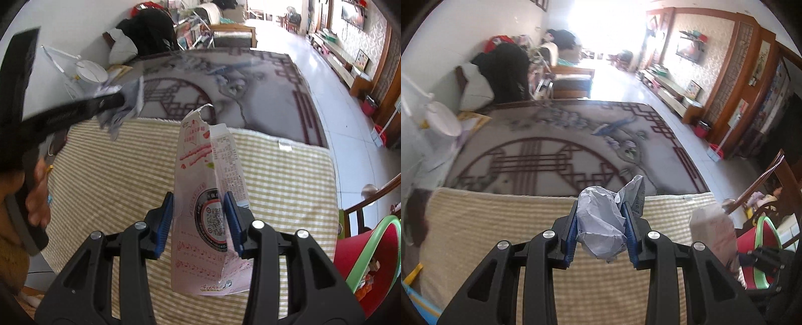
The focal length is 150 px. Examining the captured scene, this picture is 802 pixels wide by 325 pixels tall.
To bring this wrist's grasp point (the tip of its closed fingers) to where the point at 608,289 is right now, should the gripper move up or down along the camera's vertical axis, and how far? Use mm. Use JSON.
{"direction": "down", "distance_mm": 151}

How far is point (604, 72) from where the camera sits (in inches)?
139.38

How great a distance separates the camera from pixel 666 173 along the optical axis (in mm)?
362

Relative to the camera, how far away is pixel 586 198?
111 mm

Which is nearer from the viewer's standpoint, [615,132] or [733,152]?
[615,132]

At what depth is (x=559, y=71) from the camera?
1.563 m

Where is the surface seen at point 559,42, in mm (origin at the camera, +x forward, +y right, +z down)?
(2143, -815, -2449)

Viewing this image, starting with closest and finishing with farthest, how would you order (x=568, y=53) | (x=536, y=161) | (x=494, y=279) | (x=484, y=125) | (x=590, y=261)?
(x=494, y=279) → (x=590, y=261) → (x=536, y=161) → (x=484, y=125) → (x=568, y=53)

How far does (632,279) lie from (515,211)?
9.24 inches

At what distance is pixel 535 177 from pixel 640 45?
16.685 feet

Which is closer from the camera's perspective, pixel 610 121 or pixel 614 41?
pixel 610 121

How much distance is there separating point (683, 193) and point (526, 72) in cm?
85.4

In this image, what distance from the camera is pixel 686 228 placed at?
0.268 meters

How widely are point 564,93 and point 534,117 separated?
1.546 m

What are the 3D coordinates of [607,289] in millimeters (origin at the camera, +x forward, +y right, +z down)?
(182, 9, 186)

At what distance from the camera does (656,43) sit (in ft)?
9.368

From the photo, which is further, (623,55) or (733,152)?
(623,55)

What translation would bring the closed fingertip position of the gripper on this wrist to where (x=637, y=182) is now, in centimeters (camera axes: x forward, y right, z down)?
(0.5, 3.2, -2.2)

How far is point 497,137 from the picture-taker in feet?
1.180

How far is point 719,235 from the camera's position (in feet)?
0.386

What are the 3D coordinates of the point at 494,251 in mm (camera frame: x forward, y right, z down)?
(57, -55, 43)

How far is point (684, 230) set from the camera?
0.867 ft

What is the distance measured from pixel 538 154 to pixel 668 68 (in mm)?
3769

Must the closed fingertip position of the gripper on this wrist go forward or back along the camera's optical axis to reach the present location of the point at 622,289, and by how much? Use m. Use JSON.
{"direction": "forward", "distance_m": 0.054}

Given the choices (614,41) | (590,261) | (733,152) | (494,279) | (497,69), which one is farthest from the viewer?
(614,41)

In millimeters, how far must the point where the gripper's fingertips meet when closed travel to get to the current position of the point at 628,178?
211

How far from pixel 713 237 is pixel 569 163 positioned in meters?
0.302
